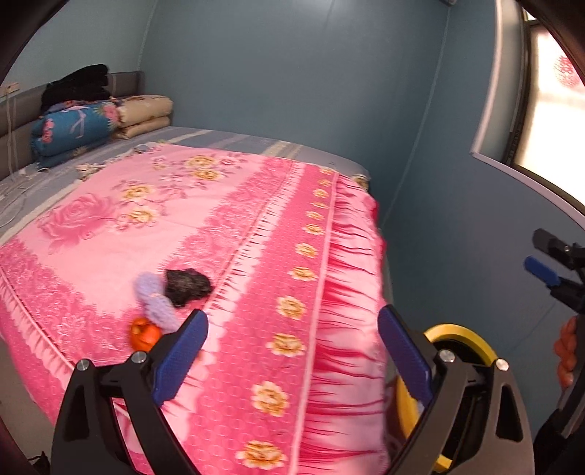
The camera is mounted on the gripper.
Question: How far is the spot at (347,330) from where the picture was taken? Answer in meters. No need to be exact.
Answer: It's about 0.36 meters away.

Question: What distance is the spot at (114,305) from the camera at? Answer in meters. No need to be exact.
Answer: Its depth is about 0.29 meters.

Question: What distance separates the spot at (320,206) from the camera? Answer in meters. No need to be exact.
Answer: That's 0.73 meters.

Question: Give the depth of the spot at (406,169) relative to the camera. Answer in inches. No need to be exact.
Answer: Estimated at 58 inches.

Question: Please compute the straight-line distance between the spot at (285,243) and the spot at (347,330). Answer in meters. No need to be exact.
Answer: About 0.26 meters.

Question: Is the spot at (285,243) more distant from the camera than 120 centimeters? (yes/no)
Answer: No

